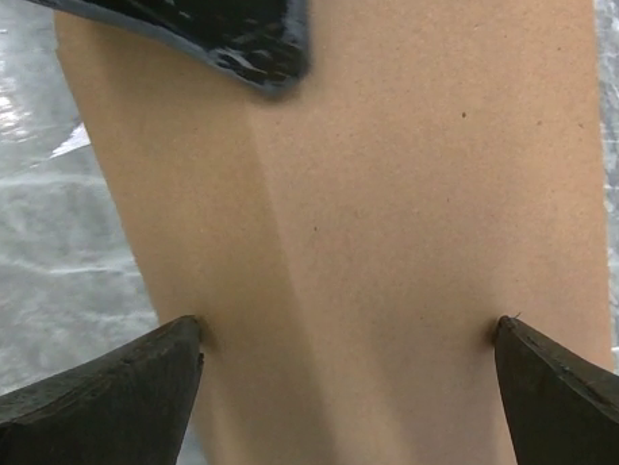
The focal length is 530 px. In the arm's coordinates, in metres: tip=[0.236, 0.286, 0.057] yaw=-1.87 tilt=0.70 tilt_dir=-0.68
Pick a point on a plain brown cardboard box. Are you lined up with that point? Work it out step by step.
Plain brown cardboard box: pixel (349, 229)
Spot straight below the gripper: (345, 329)
Offset right in the image ~ 0.000 m
Offset up in the image ~ 0.030 m
Image right, in the arm's axes = (cos(yaw), sin(yaw)) = (cos(-1.87), sin(-1.87)) = (-0.295, -0.956)
Image up, in the arm's axes = (-sin(yaw), cos(yaw)) = (0.956, -0.295)
Move = offset right * image right + offset up * image up = 0.000 * (-0.295, -0.956) + 0.030 * (0.956, -0.295) = (0.029, -0.009) m
Goal = tip + move = (0.236, 0.286) + (0.029, -0.009) = (0.265, 0.277) m
Length of the move = sqrt(0.029**2 + (-0.009)**2) = 0.030 m
Lined up (within 0.02 m)? 0.030 >= 0.02, so no
